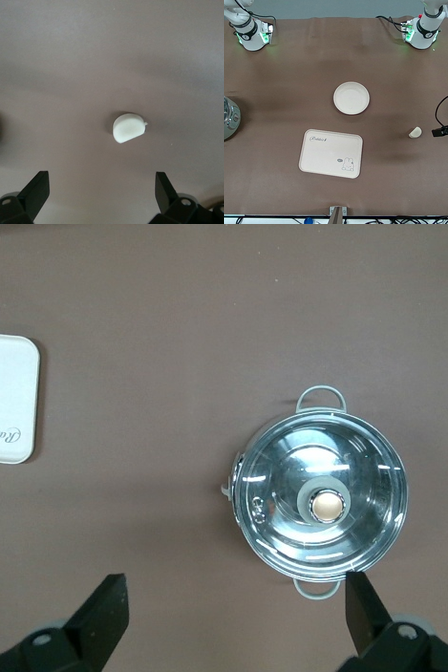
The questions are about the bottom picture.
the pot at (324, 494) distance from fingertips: 312 mm
